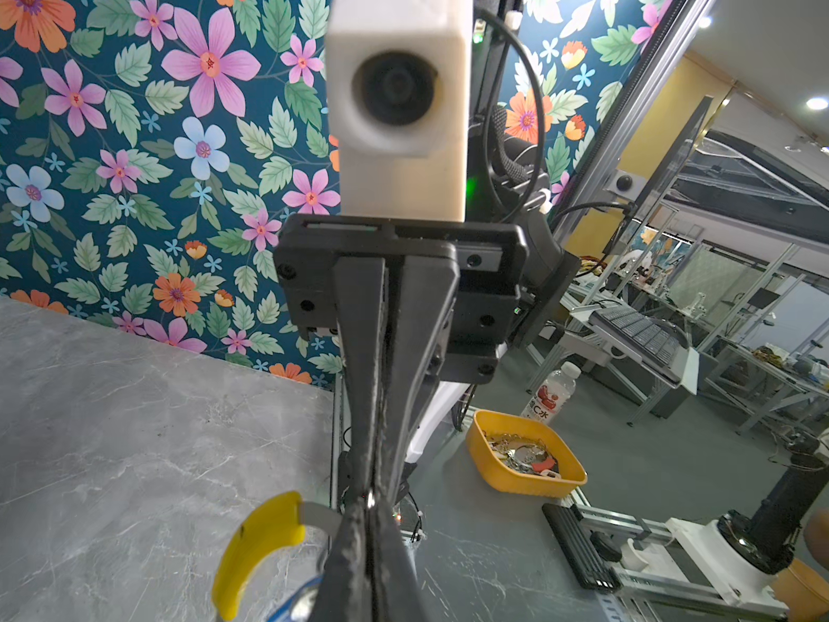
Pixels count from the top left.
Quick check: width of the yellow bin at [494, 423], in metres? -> About 0.261 metres across.
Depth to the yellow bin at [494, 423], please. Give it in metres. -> Roughly 0.810 metres.
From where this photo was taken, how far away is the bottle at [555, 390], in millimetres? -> I'd say 870 millimetres.
